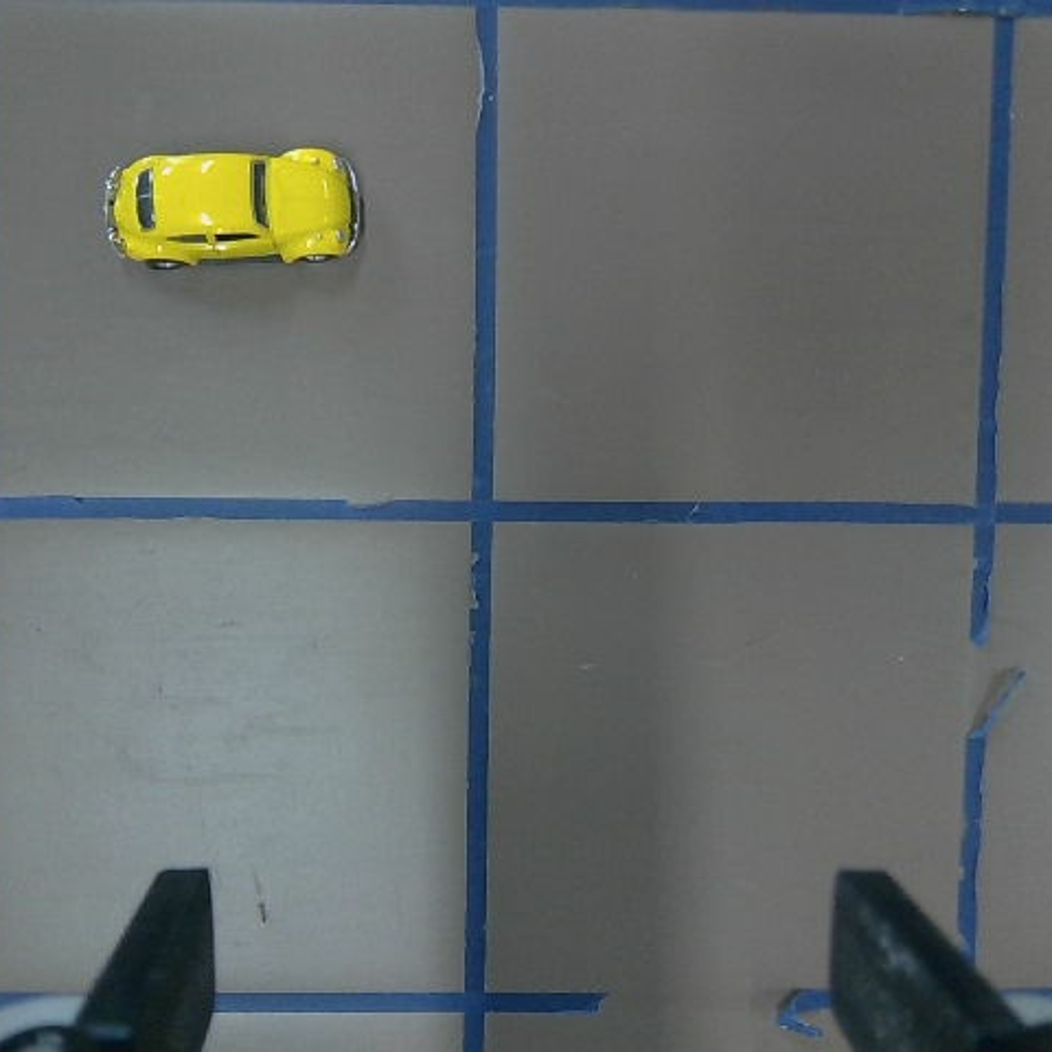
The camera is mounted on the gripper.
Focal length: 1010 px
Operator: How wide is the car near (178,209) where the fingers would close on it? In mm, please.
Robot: 44 millimeters
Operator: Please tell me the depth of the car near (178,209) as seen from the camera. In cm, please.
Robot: 44 centimeters
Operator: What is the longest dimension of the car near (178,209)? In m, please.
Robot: 0.11 meters
